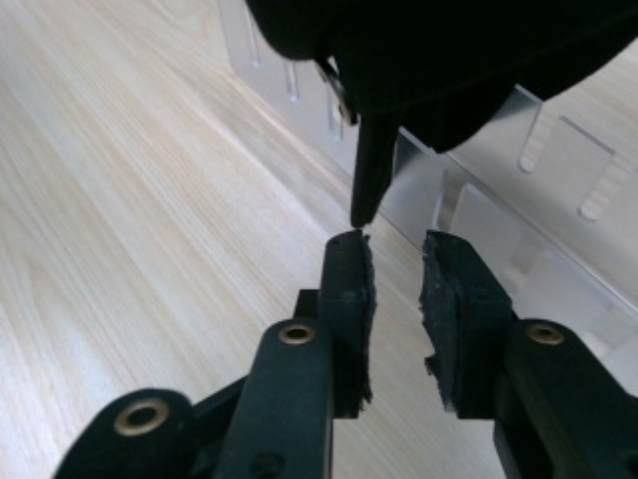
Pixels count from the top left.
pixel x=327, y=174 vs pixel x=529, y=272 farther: Pixel x=327, y=174
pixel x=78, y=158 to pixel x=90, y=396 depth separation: 7.0 cm
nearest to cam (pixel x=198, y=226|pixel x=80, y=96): Pixel x=198, y=226
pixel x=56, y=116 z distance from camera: 28.2 cm
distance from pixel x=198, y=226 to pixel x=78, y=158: 8.9 cm
